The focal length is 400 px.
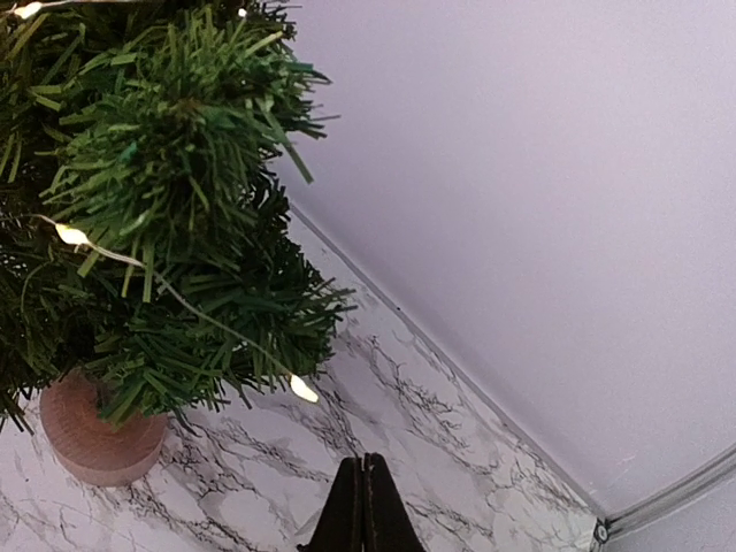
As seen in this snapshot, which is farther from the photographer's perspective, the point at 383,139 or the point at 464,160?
the point at 383,139

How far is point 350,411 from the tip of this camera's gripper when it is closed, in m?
0.354

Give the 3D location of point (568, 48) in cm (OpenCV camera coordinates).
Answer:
(26.6, -28.2, 39.6)

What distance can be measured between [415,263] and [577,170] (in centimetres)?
27.7

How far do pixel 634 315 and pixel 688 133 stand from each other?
0.242 m

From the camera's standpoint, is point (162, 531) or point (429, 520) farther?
point (429, 520)

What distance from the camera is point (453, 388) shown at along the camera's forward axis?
53.9cm

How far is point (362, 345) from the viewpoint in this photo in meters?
0.517

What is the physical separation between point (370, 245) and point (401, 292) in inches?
3.59

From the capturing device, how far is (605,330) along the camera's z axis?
457 millimetres

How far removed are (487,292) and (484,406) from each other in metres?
0.167

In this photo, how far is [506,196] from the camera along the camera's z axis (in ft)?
1.633

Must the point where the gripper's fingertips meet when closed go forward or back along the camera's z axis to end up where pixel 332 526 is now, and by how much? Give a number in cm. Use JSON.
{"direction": "back", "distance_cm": 3.0}

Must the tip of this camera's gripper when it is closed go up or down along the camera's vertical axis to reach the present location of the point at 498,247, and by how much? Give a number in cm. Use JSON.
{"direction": "up", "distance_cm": 8.7}

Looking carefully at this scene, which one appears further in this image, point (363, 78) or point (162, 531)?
point (363, 78)

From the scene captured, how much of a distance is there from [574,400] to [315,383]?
376mm

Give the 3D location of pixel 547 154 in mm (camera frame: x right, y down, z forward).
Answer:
(242, -151, 451)

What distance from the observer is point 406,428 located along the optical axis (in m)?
0.449

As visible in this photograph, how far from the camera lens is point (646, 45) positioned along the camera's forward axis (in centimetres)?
33.6

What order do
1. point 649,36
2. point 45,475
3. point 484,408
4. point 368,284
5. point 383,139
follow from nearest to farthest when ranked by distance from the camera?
point 45,475 < point 649,36 < point 484,408 < point 383,139 < point 368,284

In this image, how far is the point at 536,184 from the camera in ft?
1.543

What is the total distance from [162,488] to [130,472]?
1.69 inches

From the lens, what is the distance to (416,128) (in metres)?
0.546

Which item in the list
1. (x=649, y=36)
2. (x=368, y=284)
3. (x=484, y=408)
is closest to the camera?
(x=649, y=36)

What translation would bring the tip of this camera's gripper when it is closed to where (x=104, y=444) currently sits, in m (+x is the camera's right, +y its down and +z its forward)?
(-0.192, 0.077, 0.142)

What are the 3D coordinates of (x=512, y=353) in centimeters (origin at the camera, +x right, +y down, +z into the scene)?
(22.7, 11.8, 54.6)

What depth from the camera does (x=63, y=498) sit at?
0.220 m
